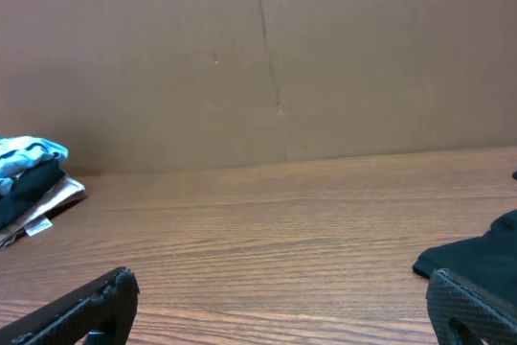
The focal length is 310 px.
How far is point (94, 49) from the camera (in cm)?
59.9
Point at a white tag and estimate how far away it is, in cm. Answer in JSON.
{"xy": [40, 223], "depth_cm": 56.4}
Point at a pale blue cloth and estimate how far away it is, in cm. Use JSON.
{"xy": [11, 154], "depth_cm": 54.7}
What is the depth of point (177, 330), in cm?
31.4
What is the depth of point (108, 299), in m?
0.080
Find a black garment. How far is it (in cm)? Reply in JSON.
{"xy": [7, 207], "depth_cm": 51.5}
